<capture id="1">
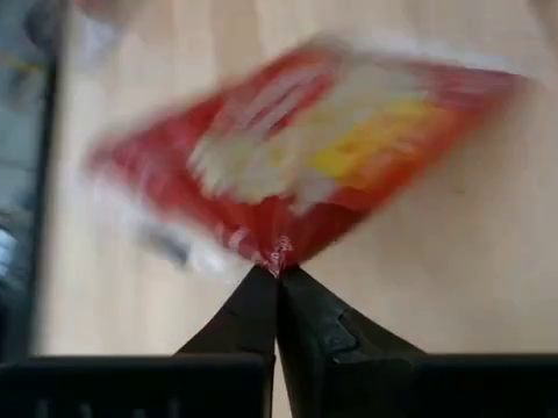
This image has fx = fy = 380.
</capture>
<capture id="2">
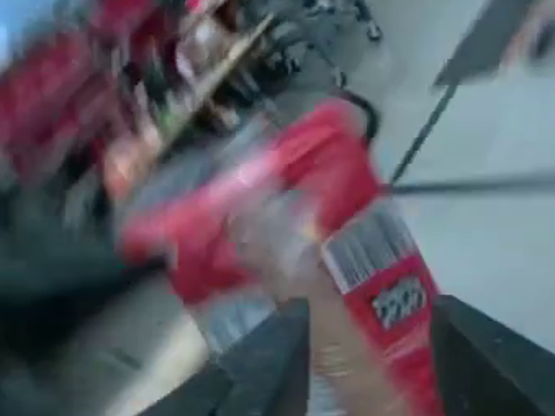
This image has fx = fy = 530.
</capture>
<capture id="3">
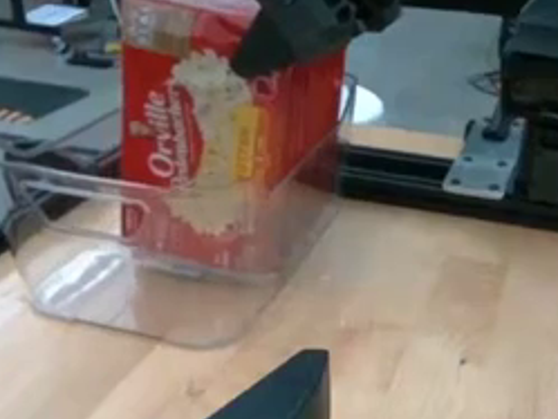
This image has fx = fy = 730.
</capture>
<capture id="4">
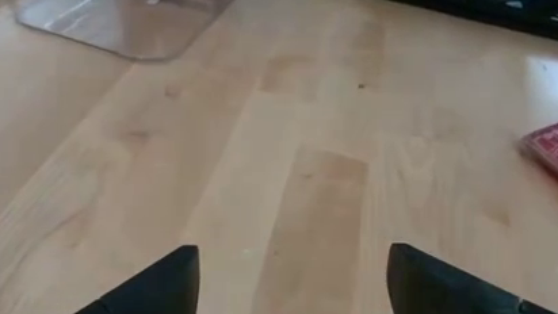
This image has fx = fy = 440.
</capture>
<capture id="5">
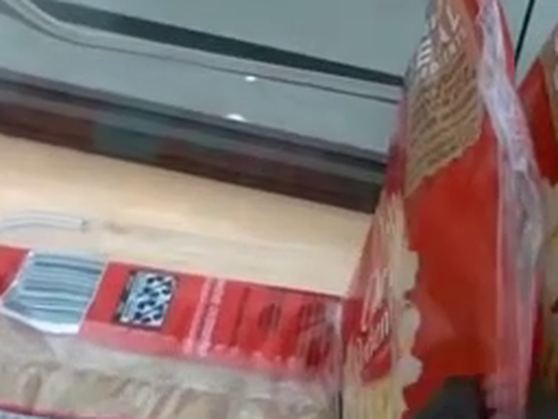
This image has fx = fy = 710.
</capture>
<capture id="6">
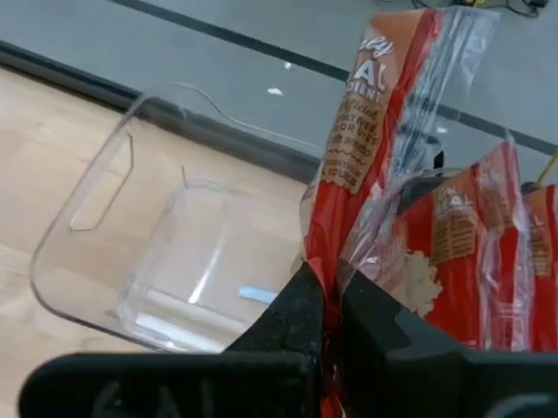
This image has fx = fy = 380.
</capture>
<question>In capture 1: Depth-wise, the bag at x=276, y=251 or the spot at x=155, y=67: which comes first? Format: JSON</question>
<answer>{"value": "bag at x=276, y=251"}</answer>
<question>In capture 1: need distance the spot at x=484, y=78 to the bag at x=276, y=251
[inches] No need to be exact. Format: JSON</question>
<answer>{"value_in": 5}</answer>
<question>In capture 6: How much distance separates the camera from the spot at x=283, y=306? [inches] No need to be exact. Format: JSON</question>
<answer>{"value_in": 3}</answer>
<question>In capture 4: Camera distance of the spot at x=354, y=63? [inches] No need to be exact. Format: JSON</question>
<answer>{"value_in": 15}</answer>
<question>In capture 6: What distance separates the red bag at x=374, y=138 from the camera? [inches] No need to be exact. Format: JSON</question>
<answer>{"value_in": 4}</answer>
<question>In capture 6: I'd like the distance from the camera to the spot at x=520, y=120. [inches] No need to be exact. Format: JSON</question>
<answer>{"value_in": 64}</answer>
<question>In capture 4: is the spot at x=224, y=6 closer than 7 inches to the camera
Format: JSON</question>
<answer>{"value": false}</answer>
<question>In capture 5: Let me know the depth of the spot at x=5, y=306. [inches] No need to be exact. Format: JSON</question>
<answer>{"value_in": 9}</answer>
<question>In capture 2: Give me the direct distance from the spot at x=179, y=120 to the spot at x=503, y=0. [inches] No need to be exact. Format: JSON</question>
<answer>{"value_in": 81}</answer>
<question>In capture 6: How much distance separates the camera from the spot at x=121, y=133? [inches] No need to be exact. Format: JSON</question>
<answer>{"value_in": 14}</answer>
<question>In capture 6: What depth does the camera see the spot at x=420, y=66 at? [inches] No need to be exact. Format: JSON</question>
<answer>{"value_in": 4}</answer>
